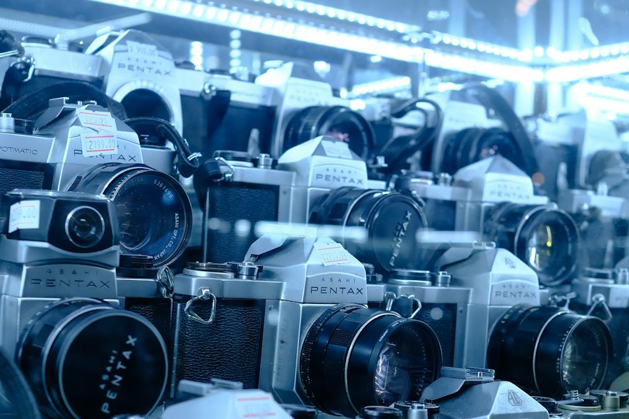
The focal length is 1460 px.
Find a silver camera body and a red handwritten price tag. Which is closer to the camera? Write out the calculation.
Silver camera body: pixel (463, 295), depth ≈ 82.8 cm
Red handwritten price tag: pixel (97, 133), depth ≈ 72.2 cm
Comparison: 72.2 < 82.8
Closer to the camera: red handwritten price tag
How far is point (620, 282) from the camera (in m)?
0.905
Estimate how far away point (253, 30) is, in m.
0.898
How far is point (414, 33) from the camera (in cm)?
96.4
